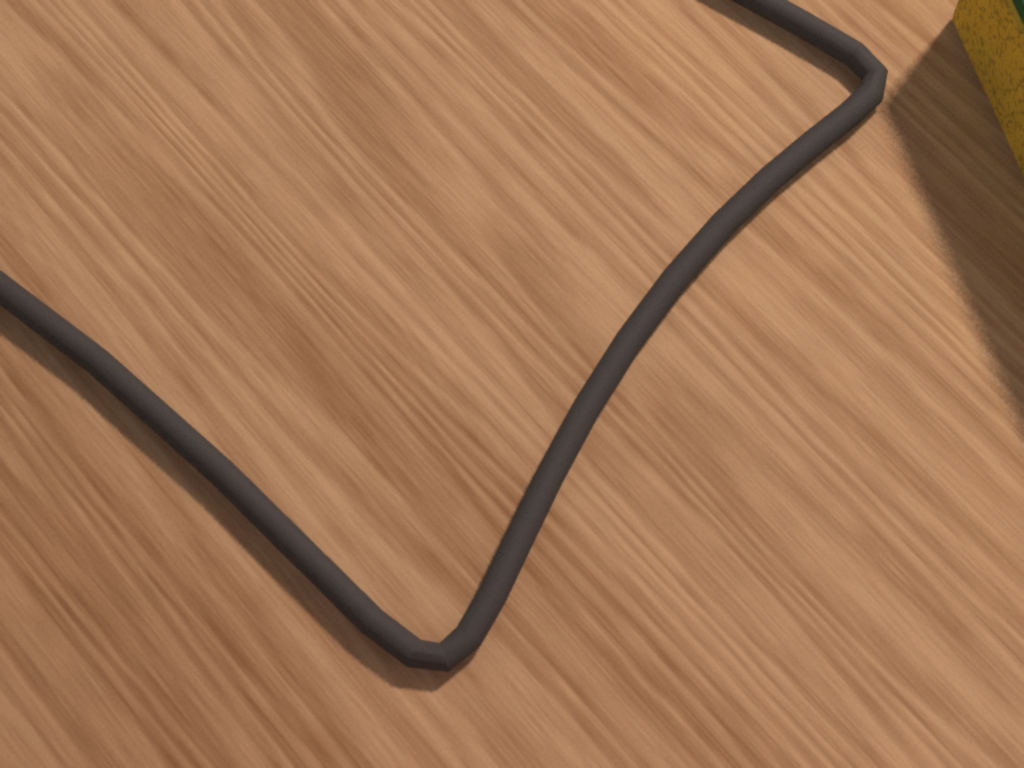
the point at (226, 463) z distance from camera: 40.5 centimetres.
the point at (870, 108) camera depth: 44.4 centimetres.
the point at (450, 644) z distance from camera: 38.9 centimetres.
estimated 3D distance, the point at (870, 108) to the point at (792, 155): 2.3 centimetres.
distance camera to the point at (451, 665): 38.9 centimetres.
